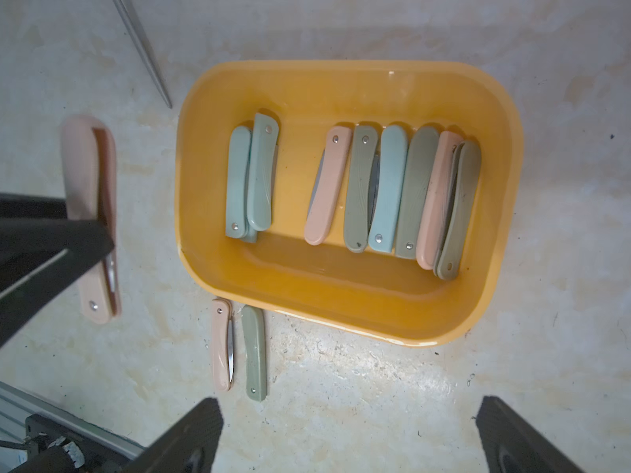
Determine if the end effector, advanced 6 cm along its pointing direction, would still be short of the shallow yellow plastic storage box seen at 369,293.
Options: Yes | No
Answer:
Yes
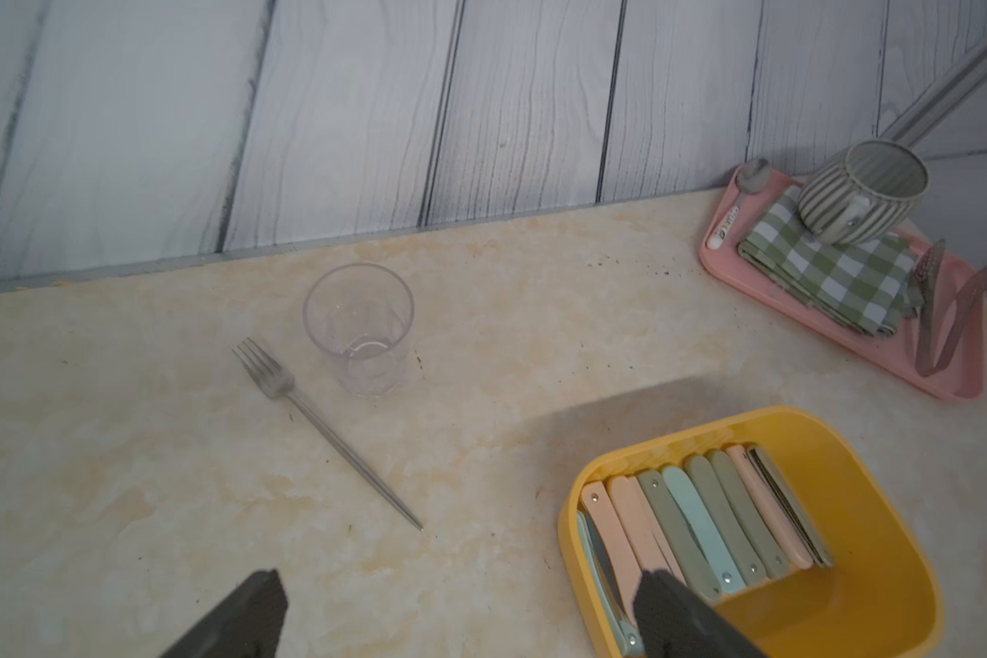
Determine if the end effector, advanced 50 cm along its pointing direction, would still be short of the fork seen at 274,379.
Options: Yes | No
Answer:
No
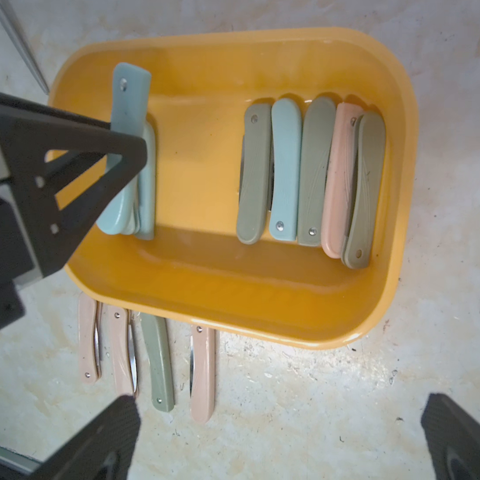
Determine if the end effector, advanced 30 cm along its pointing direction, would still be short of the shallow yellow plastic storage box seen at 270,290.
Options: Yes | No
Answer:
No
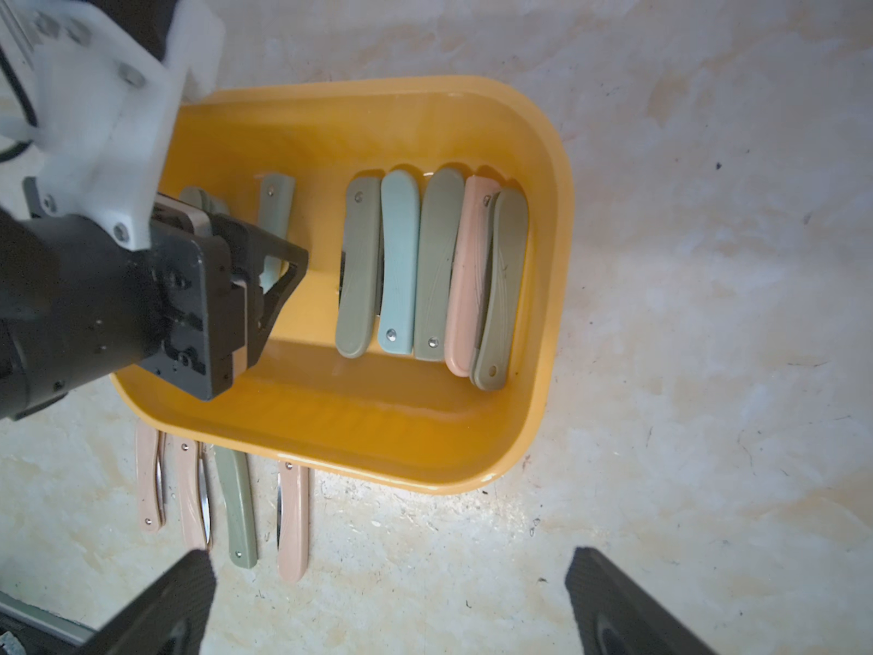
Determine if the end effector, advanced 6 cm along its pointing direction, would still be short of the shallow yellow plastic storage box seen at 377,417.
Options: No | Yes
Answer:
Yes
